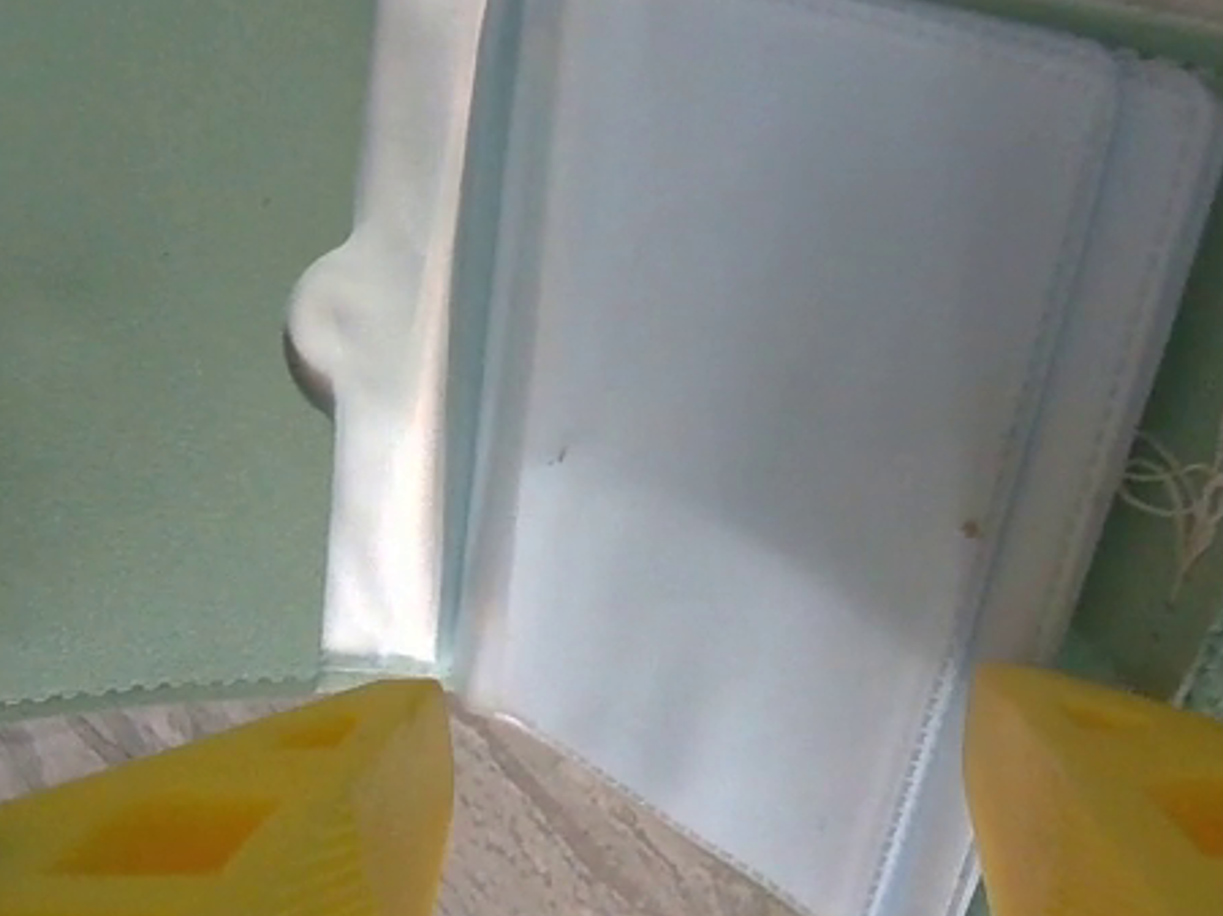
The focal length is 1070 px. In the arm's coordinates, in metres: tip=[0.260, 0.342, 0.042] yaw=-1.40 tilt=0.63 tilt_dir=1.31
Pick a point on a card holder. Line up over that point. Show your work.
Card holder: at (99, 240)
Where the gripper would land: (787, 655)
Error right in the image ≈ -0.070 m
Error up in the image ≈ 0.041 m
Image right, in the arm's axes = (cos(yaw), sin(yaw)) = (cos(-1.40), sin(-1.40)) = (0.170, -0.985)
Image up, in the arm's axes = (-sin(yaw), cos(yaw)) = (0.985, 0.170)
Move = error right × image right + error up × image up = -0.070 × (0.170, -0.985) + 0.041 × (0.985, 0.170) = (0.028, 0.076) m
Goal = tip + move = (0.260, 0.342) + (0.028, 0.076) = (0.288, 0.418) m
Distance to move = √(0.028² + 0.076²) = 0.081 m
Already lined up (within 0.02 m)? 0.081 ≥ 0.02, so no
